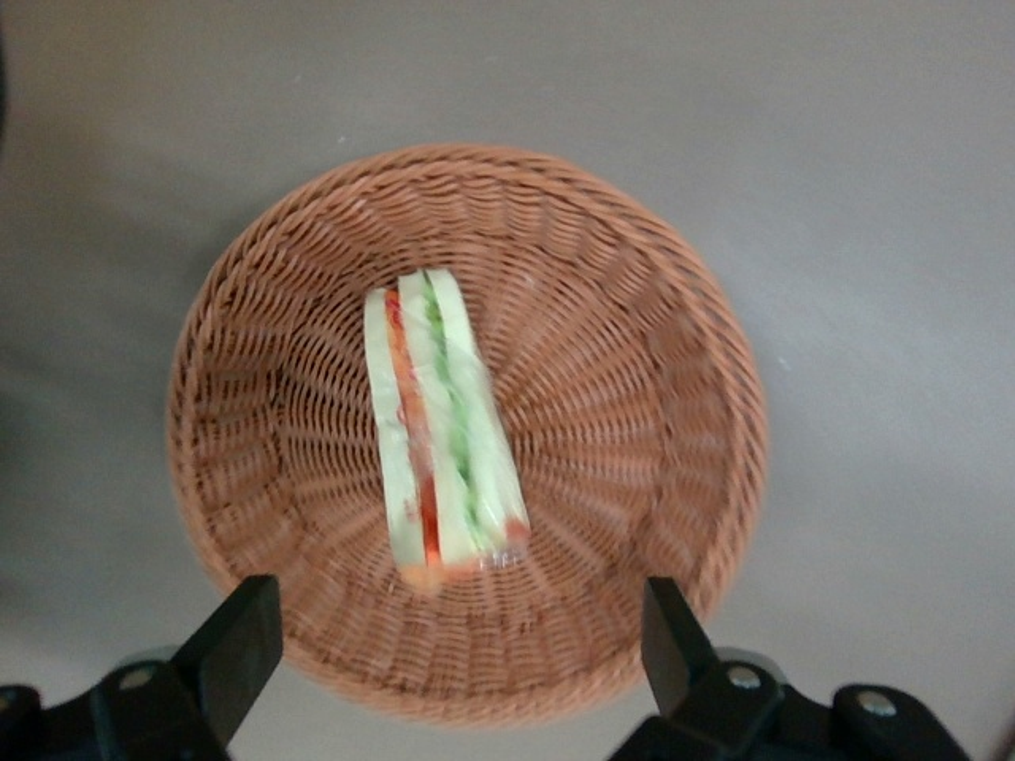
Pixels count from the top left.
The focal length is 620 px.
(1) I'd like to know the width of the sandwich. Answer in millimeters.
Solution: 52
(2) I'd like to know the distance between the reddish-brown wicker basket near (716, 365) and the sandwich near (436, 430). Answer in millimeters.
Solution: 128
(3) If I'm looking through this camera, how far away is the reddish-brown wicker basket? Answer in millimeters.
Solution: 277
(4) Report the depth value at the sandwich. Answer in millimeters.
Solution: 256
